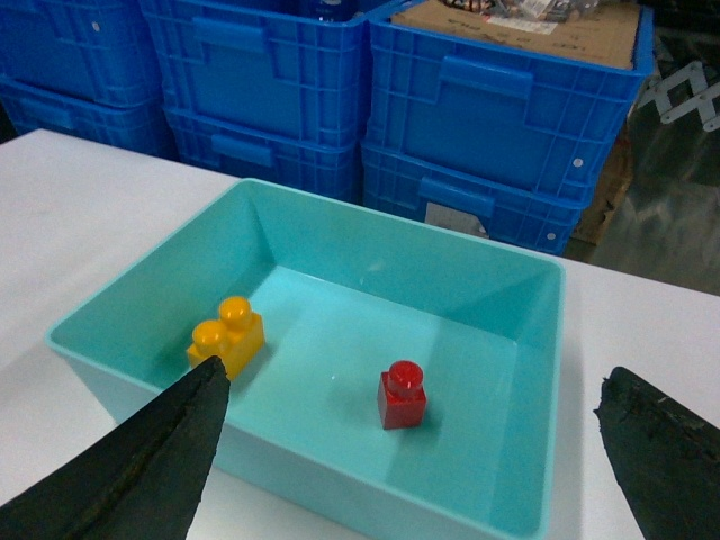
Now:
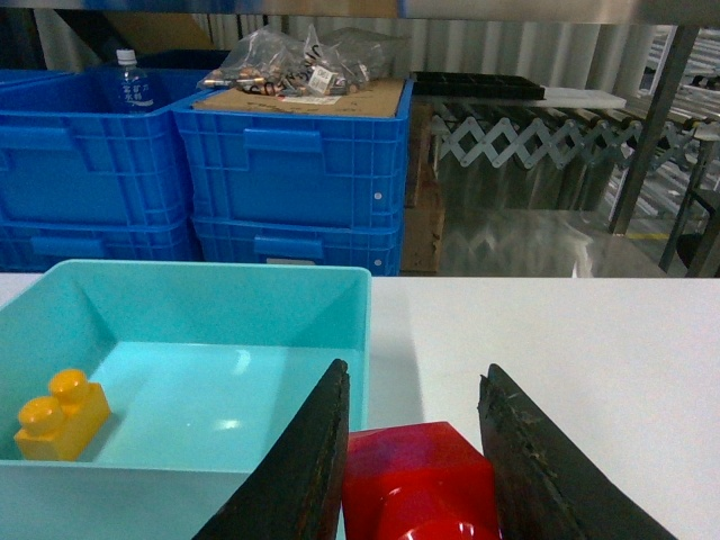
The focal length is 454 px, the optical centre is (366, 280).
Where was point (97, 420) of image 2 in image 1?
[253, 348]
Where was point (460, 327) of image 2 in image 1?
[641, 345]
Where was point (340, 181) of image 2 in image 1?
[537, 136]
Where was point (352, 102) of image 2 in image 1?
[572, 35]
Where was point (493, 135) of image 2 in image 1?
[718, 89]
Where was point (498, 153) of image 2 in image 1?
[717, 114]
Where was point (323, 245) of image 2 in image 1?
[494, 204]
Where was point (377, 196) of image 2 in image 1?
[577, 162]
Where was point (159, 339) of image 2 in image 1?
[315, 273]
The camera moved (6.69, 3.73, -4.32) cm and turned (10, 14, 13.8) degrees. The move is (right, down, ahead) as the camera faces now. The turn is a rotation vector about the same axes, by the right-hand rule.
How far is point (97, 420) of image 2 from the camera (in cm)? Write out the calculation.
Match in image 1: (253, 348)
Lens distortion: small
With the camera's turn undone = (253, 348) rotated by (-10, -14, -13.8) degrees = (150, 487)
Disparity in y = 487 − 420 = 67 px
Pixels from centre = 487 − 280 = 207 px
Depth = (focal length × move down − pixels from centre × move ahead) ÷ disparity = (454 × 3.73 − 207 × (-4.32)) ÷ 67 = (1693.42 − (-894.24)) ÷ 67 = 2587.66 ÷ 67 = 38.6 cm
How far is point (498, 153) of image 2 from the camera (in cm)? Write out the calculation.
Match in image 1: (717, 114)
Lens distortion: small
With the camera's turn undone = (717, 114) rotated by (-10, -14, -13.8) degrees = (523, 161)
Disparity in x = 523 − 498 = 25 px
Pixels from centre = 523 − 366 = 157 px
Depth = (focal length × move right − pixels from centre × move ahead) ÷ disparity = (454 × 6.69 − 157 × (-4.32)) ÷ 25 = (3037.26 − (-678.24)) ÷ 25 = 3715.5 ÷ 25 = 148.6 cm
